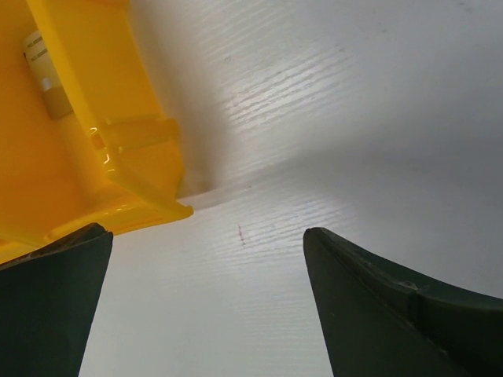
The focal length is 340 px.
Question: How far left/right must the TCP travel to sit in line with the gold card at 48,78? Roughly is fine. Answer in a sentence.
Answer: The horizontal offset in the image from the tool tip to the gold card at 48,78 is 12 centimetres to the left.

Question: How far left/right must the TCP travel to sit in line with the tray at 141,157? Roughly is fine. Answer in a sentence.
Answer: The horizontal offset in the image from the tool tip to the tray at 141,157 is 4 centimetres to the left.

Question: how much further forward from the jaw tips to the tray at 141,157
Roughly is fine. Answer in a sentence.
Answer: Along the gripper's pointing direction, the tray at 141,157 lies ahead of the fingertips by 5 centimetres.

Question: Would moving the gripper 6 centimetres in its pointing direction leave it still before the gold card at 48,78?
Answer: yes

